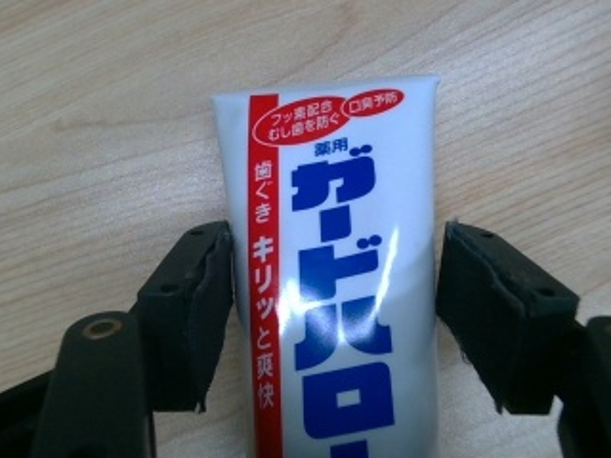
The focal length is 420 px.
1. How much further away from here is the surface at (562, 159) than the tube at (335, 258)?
27 millimetres
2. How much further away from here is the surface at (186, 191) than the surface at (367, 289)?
34 millimetres
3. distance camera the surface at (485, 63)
123 millimetres
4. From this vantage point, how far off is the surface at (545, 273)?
73 millimetres
